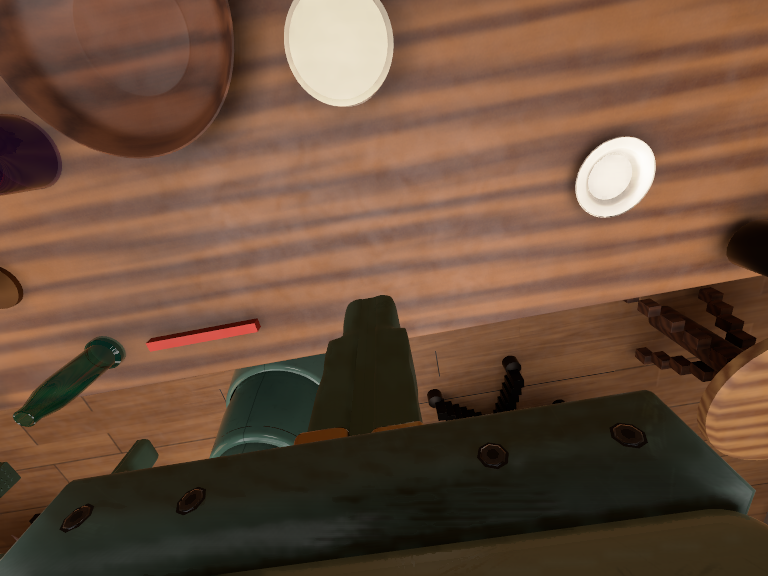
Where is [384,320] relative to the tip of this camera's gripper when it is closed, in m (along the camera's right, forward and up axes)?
(0.005, -0.025, 0.001)

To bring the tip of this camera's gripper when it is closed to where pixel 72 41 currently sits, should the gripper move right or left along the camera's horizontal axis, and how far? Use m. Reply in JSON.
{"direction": "left", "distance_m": 0.348}

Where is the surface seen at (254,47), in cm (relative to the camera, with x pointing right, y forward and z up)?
(-15.2, 40.8, 28.2)

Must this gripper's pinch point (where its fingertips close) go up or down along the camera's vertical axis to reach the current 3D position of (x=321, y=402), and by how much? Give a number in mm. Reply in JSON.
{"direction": "down", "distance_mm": 18}

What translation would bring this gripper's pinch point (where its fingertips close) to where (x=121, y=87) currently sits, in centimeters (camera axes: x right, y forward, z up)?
(-30.9, 26.3, 25.2)

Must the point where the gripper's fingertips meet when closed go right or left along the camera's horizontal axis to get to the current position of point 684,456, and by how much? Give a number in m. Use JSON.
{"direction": "right", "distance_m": 0.047}

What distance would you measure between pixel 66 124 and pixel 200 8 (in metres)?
0.200

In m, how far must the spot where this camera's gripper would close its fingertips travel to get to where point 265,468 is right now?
0.094

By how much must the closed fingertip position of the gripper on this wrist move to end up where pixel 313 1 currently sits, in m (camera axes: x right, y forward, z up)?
(-0.062, 0.174, 0.281)

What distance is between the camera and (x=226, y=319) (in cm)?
55.5

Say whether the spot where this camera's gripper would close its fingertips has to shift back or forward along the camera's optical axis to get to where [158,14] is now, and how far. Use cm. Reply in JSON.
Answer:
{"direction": "forward", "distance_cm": 23.5}

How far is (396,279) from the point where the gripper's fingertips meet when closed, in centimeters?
38.2

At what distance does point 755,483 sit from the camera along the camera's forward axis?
1945 millimetres

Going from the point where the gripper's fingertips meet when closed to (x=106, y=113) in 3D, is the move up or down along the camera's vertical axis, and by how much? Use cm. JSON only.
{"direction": "up", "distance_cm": 22.2}

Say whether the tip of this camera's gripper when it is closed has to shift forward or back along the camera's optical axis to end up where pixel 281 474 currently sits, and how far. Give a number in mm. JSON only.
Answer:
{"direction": "back", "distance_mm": 93}

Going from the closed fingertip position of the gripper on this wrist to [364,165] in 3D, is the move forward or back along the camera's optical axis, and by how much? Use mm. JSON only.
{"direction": "forward", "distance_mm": 312}

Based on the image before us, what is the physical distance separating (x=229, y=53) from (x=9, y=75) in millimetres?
236

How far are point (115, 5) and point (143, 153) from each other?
0.157 m

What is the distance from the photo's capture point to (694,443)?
0.165 feet

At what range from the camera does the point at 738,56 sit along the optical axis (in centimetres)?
42.2
